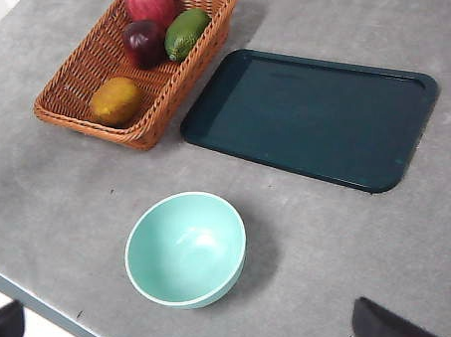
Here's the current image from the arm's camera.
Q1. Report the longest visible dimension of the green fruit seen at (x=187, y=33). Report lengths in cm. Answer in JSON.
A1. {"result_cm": 7.7}

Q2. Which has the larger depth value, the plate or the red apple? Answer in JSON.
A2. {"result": "red apple"}

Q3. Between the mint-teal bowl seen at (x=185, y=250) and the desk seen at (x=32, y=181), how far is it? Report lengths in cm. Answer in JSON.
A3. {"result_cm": 26.1}

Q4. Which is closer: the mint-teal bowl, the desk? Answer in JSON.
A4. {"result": "mint-teal bowl"}

